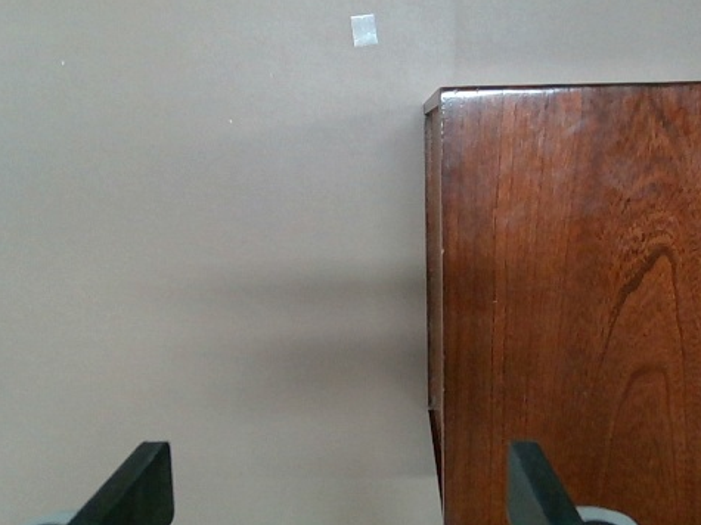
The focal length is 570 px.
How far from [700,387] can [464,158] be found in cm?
24.4

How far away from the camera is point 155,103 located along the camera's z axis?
1.953 ft

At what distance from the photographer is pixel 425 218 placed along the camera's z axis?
603mm

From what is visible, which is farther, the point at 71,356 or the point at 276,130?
the point at 71,356

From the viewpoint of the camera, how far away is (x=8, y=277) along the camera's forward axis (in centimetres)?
64.6

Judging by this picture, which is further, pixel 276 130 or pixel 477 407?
pixel 276 130

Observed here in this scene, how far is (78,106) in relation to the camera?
60.1 cm

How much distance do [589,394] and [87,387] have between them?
539 millimetres

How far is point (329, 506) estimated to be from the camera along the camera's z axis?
0.68 m

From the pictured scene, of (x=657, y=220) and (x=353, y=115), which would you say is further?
(x=353, y=115)

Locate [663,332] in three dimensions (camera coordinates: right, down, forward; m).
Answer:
(0.226, 0.051, 0.404)

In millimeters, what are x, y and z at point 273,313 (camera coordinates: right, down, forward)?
(-84, 55, 637)

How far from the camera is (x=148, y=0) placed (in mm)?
573

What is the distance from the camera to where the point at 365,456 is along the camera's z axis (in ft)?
2.19

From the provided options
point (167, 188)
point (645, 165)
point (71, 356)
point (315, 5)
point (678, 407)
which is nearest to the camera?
point (645, 165)

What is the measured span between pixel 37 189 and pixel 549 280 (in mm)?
534

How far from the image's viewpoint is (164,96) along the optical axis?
593 mm

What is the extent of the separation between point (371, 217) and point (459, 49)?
0.638 ft

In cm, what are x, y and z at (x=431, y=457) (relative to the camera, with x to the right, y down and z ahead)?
(9.4, 22.4, 66.3)

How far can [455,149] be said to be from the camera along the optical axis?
1.264 feet

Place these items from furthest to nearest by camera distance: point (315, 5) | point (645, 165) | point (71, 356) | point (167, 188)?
point (71, 356) > point (167, 188) > point (315, 5) > point (645, 165)

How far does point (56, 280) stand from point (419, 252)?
400 mm

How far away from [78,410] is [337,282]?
0.34 metres
